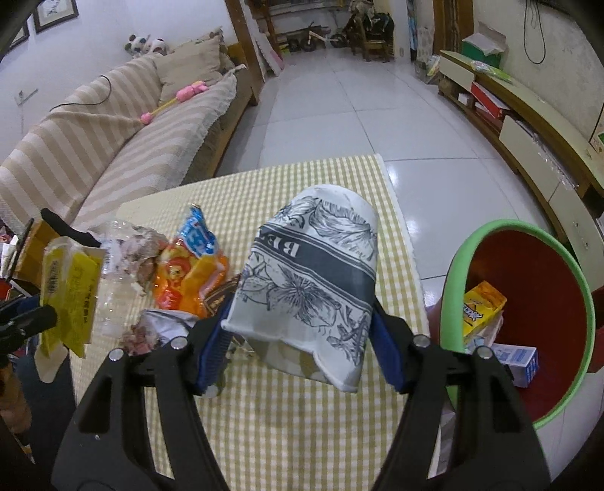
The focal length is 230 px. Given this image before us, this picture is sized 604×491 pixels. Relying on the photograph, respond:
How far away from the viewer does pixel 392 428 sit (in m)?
0.131

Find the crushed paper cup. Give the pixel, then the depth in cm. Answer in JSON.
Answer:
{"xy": [313, 280], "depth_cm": 8.9}

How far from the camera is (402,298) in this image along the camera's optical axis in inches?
7.77

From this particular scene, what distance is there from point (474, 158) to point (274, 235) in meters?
1.257

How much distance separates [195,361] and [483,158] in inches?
53.07

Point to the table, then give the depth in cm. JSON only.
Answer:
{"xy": [287, 416], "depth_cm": 15.4}

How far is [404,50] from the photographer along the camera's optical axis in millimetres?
1896

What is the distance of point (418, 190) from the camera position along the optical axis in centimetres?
83.3

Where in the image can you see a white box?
(519, 359)

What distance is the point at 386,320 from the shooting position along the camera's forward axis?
0.288 ft

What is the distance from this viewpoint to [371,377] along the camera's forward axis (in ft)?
0.533

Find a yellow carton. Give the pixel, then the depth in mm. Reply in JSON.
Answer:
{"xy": [483, 306], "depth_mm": 234}

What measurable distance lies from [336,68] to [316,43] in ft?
5.594

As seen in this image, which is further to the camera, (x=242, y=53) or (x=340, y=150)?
(x=242, y=53)

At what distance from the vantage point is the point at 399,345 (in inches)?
2.85

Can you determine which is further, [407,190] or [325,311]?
[407,190]

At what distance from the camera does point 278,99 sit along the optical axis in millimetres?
1647

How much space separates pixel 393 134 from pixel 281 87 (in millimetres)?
1331

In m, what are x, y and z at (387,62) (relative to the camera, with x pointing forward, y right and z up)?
(2.022, 1.010, 2.056)

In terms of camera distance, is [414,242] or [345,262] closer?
[345,262]

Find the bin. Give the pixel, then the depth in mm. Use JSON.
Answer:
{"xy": [453, 302], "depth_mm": 152}

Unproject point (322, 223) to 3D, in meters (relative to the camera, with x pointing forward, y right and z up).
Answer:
(0.096, 0.009, 0.006)
